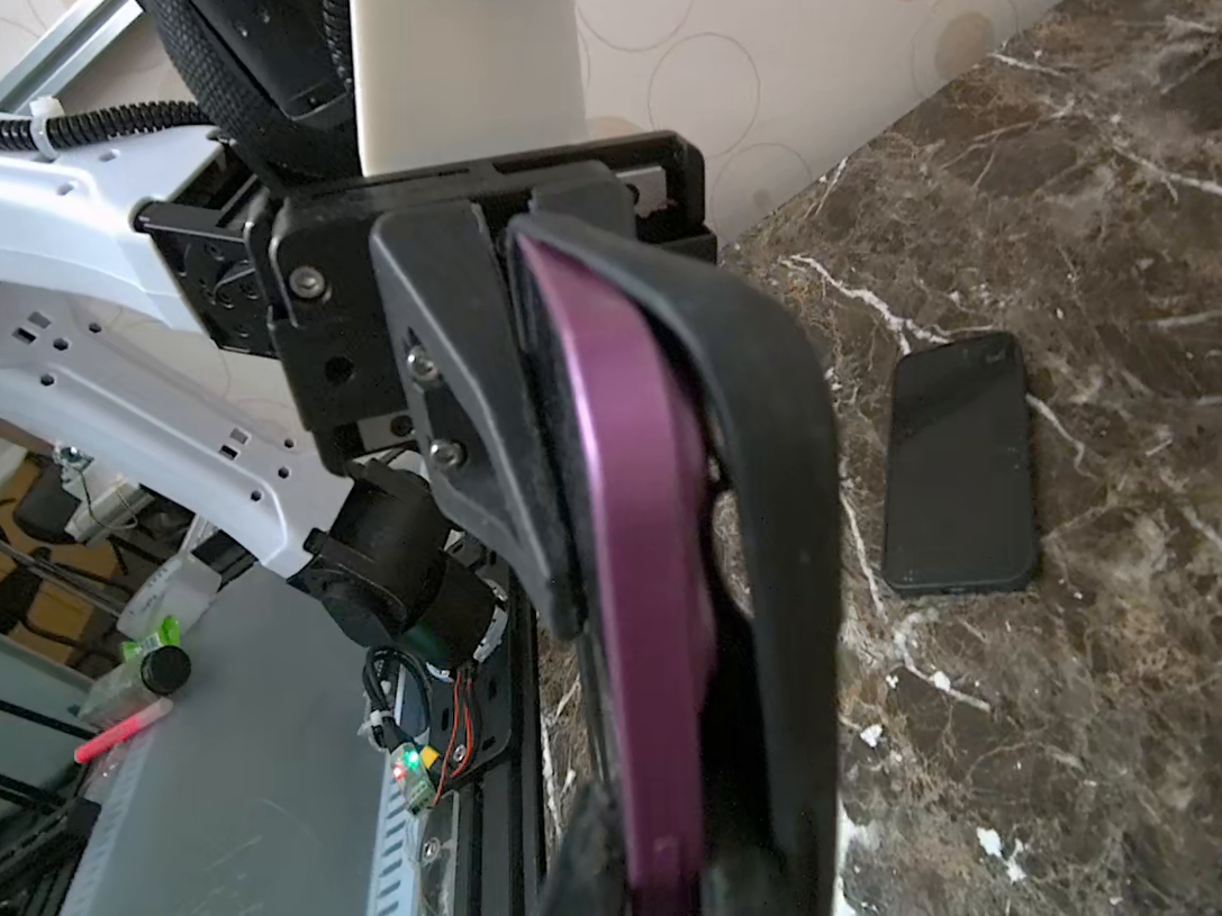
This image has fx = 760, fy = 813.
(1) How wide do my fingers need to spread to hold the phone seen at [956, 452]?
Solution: 3 inches
